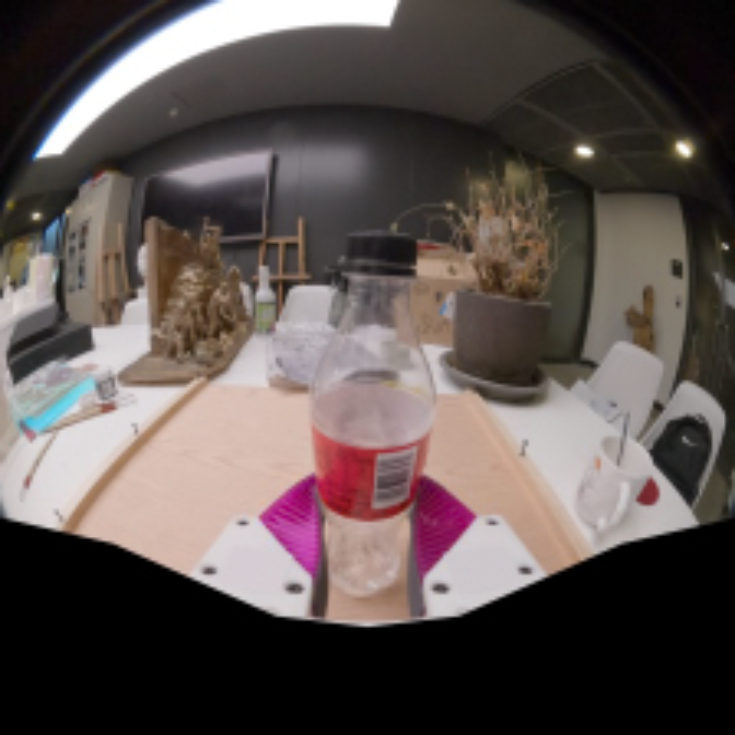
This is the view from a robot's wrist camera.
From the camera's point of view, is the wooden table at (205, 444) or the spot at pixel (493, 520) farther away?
The farther one is the wooden table at (205, 444).
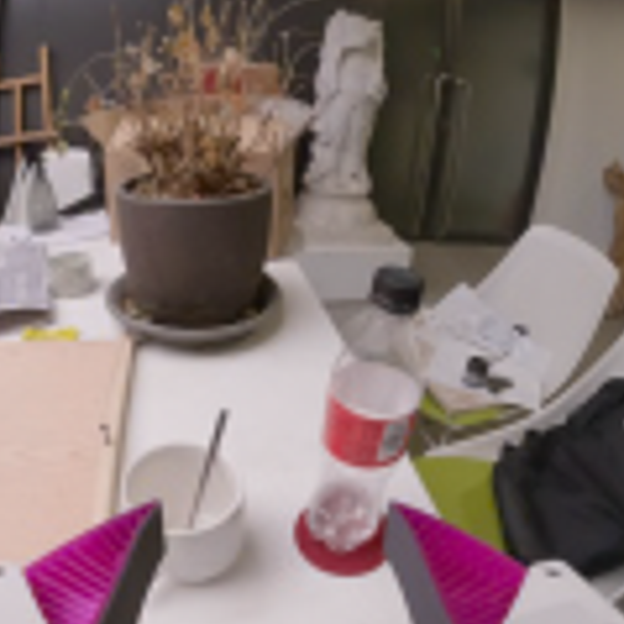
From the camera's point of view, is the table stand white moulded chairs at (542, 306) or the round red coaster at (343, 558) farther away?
The farther one is the table stand white moulded chairs.
